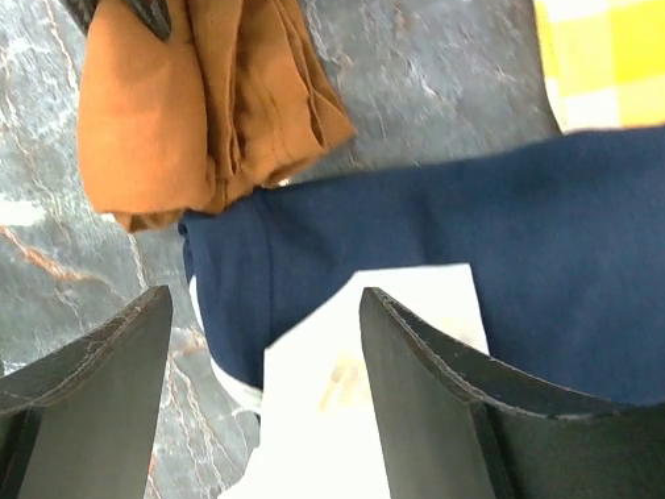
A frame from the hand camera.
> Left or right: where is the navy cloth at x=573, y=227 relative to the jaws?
right
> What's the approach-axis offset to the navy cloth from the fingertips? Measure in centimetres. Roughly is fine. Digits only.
3
